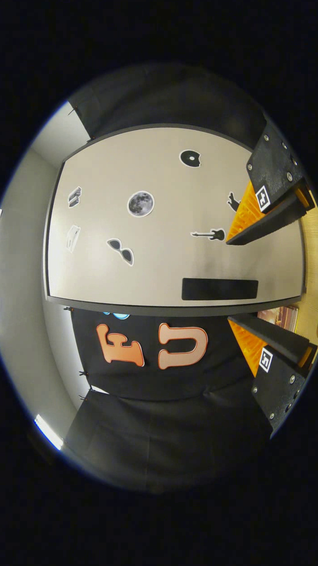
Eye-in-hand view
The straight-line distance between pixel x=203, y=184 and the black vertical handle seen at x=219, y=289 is 0.183m.
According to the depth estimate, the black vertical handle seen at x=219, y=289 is 0.201m from the camera.
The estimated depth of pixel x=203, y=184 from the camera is 0.200m.
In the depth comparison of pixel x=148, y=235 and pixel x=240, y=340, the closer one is pixel x=240, y=340.
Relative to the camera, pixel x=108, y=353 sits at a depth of 0.872m.
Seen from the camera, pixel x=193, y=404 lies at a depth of 0.537m.
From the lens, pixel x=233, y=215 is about 0.205m away.
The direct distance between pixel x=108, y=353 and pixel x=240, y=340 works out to 1.010m.
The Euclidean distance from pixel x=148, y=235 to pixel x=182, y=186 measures 0.110m.
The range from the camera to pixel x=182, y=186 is 0.204m.
